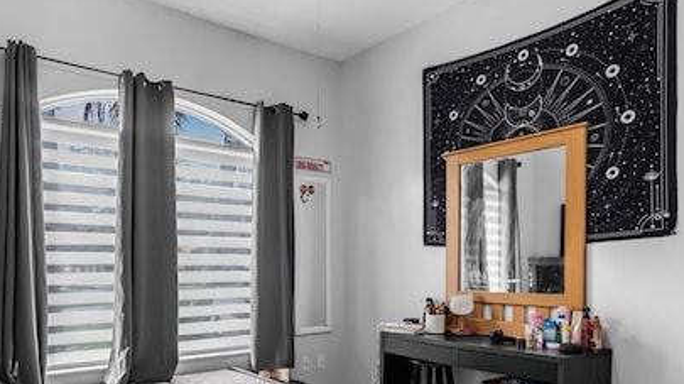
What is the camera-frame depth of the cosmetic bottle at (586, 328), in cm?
264.1
